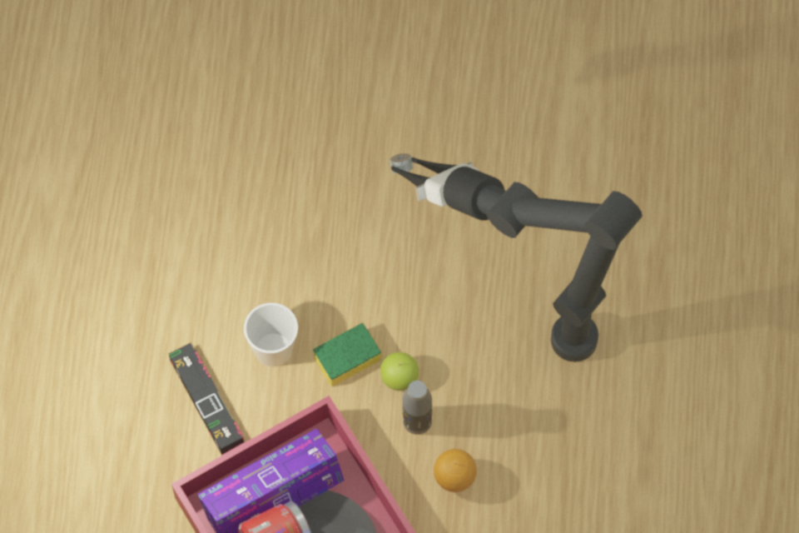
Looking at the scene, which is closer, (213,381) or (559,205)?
(559,205)

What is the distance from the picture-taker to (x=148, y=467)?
485.2 cm

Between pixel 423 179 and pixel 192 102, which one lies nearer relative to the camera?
pixel 423 179

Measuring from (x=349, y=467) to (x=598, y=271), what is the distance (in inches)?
23.23

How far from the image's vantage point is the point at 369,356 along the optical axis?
488.6cm

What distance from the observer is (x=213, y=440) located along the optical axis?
4.864 metres

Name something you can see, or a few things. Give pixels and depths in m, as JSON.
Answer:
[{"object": "gear", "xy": [402, 161], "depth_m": 4.817}, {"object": "cup", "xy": [271, 333], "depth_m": 4.939}]

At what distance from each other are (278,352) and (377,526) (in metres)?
0.332

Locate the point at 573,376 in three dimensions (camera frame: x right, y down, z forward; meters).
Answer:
(0.295, 0.186, 4.910)

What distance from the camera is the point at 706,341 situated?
194.23 inches

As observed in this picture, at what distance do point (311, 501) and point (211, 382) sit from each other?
265 mm

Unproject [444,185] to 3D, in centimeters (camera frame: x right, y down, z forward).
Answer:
(7.3, -13.1, 468.0)

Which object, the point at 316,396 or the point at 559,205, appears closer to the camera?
the point at 559,205

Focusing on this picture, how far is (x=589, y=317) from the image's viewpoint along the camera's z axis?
15.744 feet

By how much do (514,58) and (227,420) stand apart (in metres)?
0.849

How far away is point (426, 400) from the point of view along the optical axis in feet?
15.629

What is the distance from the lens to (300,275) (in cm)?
498.6

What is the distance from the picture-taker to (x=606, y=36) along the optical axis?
516.1cm
